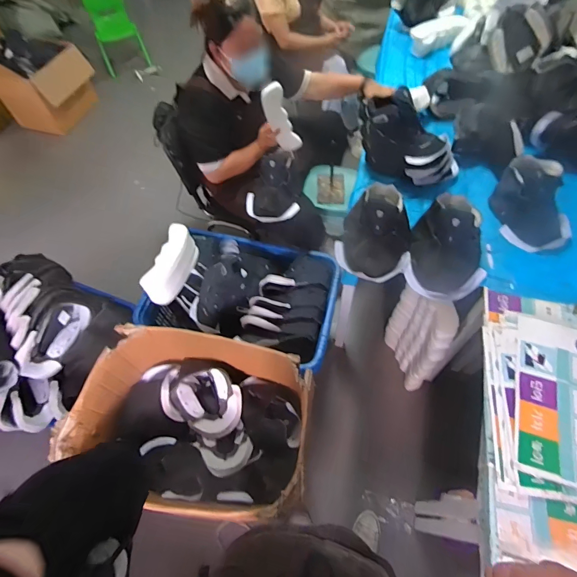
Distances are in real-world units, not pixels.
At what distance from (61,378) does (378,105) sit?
58.28 inches

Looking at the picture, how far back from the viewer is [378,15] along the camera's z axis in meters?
2.358

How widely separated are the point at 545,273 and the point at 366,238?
54.2 centimetres

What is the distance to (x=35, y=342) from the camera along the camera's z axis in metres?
1.211

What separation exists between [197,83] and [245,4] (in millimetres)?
308

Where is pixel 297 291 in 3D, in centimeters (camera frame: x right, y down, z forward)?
(3.5, 1.1, 140.5)

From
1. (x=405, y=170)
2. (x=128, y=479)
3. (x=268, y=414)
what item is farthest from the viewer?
(x=268, y=414)

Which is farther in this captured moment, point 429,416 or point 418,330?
point 429,416

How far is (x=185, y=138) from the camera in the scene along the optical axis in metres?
1.527

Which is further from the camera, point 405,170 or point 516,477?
point 405,170

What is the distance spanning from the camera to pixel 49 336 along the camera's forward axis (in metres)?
1.345

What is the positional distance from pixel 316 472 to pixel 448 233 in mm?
1067

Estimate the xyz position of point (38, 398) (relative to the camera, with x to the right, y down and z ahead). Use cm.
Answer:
(-91.5, 40.3, 134.5)

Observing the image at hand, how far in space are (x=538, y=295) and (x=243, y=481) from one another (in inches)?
45.03

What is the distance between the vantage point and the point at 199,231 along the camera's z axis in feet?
5.277

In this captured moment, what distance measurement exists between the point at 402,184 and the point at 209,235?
0.830 m

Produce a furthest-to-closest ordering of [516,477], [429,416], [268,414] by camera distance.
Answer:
1. [429,416]
2. [268,414]
3. [516,477]

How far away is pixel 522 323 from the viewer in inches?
39.17

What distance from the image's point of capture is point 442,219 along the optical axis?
1.053 metres

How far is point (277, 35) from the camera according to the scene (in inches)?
82.87

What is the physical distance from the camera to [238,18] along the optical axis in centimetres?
119.3

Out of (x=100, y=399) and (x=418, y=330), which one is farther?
(x=418, y=330)

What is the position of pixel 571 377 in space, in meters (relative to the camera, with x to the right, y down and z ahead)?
(0.717, 0.227, 0.934)
